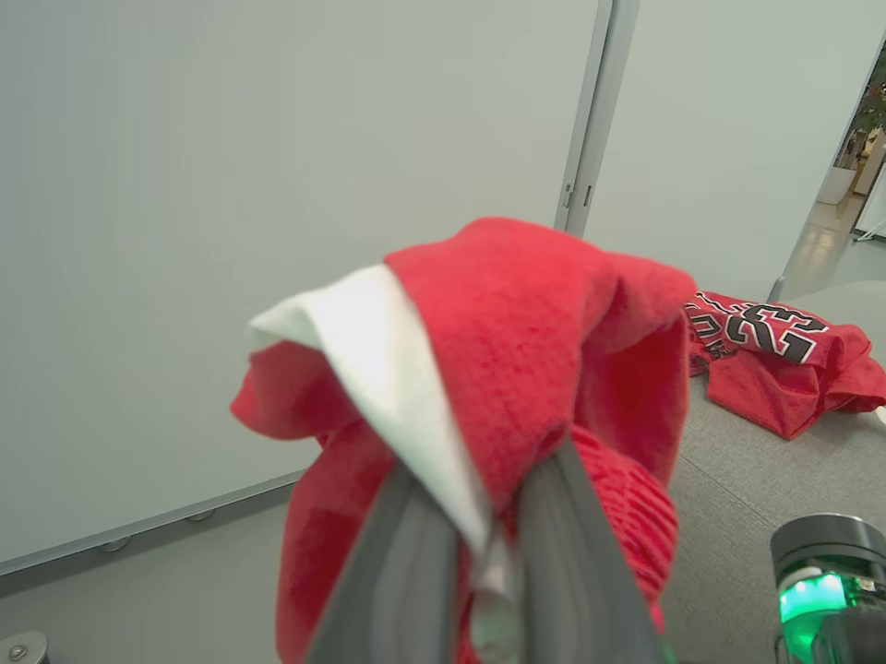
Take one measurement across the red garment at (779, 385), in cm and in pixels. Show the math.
True size ≈ 12.6 cm
Edges: (768, 428), (801, 311)
Apparent size = √((801 - 768)² + (428 - 311)²) = 122 px
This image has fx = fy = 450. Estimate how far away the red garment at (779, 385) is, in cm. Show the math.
Distance = focal length × true size / apparent size = 450 × 12.6 / 122 = 46.5 cm
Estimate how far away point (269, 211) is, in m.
0.49
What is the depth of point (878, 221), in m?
3.26
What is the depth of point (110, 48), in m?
0.36
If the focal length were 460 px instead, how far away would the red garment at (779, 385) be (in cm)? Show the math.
Distance = focal length × true size / apparent size = 460 × 12.6 / 122 = 47.5 cm
